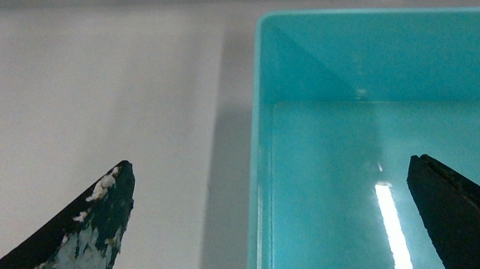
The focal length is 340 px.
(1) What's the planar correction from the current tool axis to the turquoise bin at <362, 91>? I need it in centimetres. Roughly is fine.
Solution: Go 9 cm to the right and 7 cm down.
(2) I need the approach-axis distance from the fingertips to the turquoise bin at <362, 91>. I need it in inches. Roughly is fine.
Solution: That'd be 7 in.
